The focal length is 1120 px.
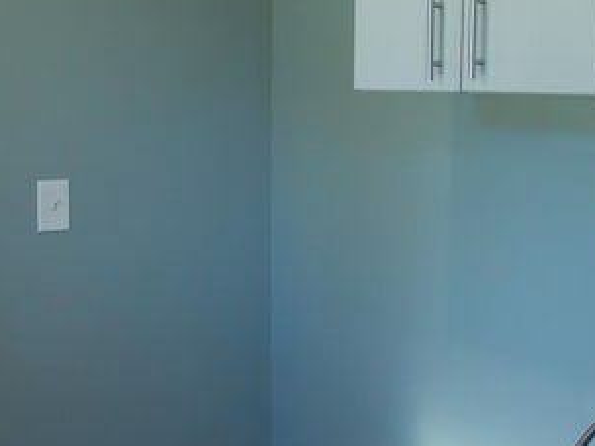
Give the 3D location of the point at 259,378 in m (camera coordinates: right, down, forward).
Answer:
(-0.11, 0.45, 3.26)

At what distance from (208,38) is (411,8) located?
1034mm

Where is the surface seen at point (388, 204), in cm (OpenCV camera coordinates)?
(23, -5, 281)

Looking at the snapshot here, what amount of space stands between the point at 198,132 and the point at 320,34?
43 cm

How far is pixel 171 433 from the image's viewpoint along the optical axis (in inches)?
123

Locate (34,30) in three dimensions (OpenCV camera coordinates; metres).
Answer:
(-0.65, -0.48, 2.77)

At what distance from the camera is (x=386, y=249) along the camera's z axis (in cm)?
283

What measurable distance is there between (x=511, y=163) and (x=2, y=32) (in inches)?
49.5

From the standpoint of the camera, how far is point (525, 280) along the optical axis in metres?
2.43

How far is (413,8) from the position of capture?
2.14 metres

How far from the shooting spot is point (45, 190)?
9.27 feet

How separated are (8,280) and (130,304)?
347 mm

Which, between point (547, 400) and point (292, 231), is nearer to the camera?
point (547, 400)

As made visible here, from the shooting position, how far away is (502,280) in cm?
249

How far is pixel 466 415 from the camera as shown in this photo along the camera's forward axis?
261 cm

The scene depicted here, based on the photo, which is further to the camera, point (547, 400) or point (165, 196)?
point (165, 196)

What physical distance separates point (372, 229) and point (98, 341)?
781mm

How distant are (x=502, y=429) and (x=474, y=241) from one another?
1.41ft

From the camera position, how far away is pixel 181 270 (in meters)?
3.09

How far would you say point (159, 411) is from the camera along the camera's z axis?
10.2 feet
